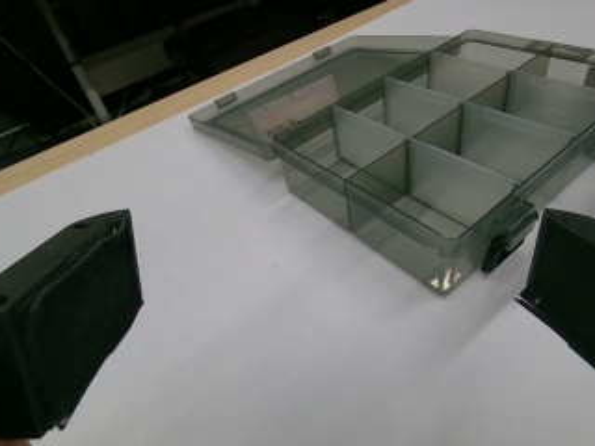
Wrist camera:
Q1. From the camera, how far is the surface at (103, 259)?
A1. About 74 millimetres.

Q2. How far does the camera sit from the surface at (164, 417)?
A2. About 173 millimetres.

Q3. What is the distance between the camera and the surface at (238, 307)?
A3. About 209 millimetres.

